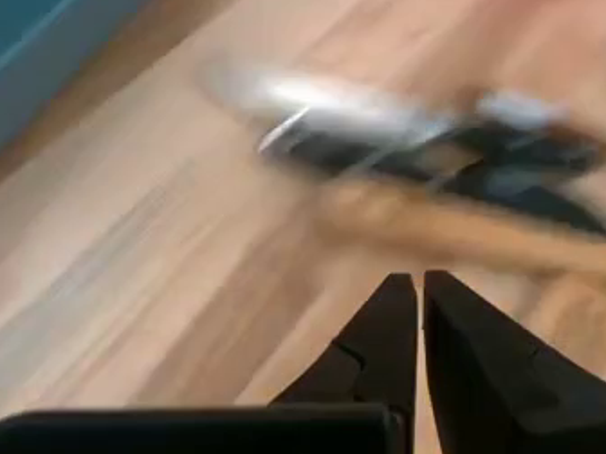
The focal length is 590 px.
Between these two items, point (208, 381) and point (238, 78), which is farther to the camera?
point (238, 78)

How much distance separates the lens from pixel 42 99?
25.1 cm

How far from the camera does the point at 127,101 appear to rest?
27.3 centimetres

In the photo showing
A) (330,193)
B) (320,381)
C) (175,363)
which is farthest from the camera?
(330,193)

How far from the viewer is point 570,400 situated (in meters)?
0.06

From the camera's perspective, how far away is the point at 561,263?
0.30 m

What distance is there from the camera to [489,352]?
7.2 cm

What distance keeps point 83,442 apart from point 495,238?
0.27 m

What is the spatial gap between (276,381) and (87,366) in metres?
0.07

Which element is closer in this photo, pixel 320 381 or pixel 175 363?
pixel 320 381

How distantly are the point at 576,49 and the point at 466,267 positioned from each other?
181 millimetres

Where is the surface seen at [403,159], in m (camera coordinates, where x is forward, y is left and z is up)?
(0.291, -0.051, 0.034)

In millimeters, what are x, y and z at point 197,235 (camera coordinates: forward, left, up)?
(264, 45, -3)

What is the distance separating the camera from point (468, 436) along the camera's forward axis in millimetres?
76

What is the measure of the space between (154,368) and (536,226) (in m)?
0.20

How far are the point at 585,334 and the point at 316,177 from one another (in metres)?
0.17

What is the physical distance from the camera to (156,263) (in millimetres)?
256

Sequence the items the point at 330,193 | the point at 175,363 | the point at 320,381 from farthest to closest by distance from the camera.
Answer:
the point at 330,193, the point at 175,363, the point at 320,381

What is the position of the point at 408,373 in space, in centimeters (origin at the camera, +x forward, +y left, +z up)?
(6.8, -1.2, -1.7)

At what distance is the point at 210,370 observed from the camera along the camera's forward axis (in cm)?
24.9

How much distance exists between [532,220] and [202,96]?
17.8 centimetres

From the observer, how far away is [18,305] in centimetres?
23.9

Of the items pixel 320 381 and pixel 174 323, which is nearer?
pixel 320 381
